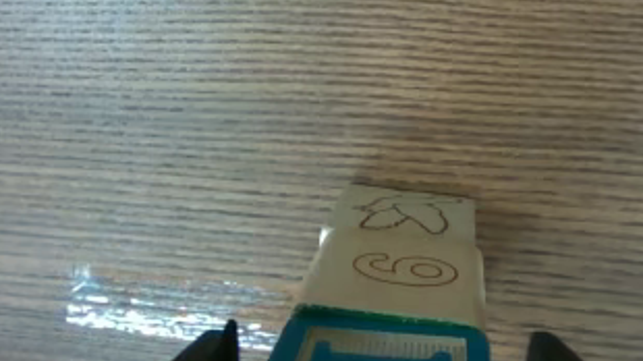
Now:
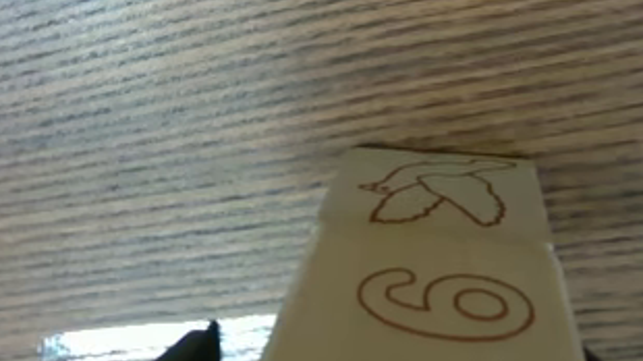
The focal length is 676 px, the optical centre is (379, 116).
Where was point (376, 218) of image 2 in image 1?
[363, 226]
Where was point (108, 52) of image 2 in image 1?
[194, 71]
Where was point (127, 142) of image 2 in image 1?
[189, 135]
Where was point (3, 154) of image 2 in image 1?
[93, 122]
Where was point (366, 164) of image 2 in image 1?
[359, 194]
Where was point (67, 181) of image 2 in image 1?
[135, 153]
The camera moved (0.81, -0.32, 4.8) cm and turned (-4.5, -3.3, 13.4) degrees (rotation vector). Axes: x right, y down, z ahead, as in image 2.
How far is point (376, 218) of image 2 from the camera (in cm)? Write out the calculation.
Same point in image 1: (363, 226)
Lens distortion: small
With the camera's turn undone = (363, 226) rotated by (4.5, 3.3, -13.4) degrees = (421, 169)
Disparity in y = 169 − 218 = -49 px
Pixels from centre = 169 − 116 = 53 px
Depth = (focal length × move down − pixels from centre × move ahead) ÷ disparity = (676 × (-0.32) − 53 × 4.8) ÷ (-49) = (-216.32 − 254.4) ÷ (-49) = -470.72 ÷ (-49) = 9.6 cm
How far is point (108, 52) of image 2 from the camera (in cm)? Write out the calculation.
Same point in image 1: (194, 71)
Lens distortion: small
With the camera's turn undone = (194, 71) rotated by (4.5, 3.3, -13.4) degrees = (223, 58)
Disparity in x = 223 − 108 = 115 px
Pixels from centre = 223 − 379 = -156 px
Depth = (focal length × move right − pixels from centre × move ahead) ÷ disparity = (676 × 0.81 − (-156) × 4.8) ÷ 115 = (547.56 − (-748.8)) ÷ 115 = 1296.36 ÷ 115 = 11.3 cm
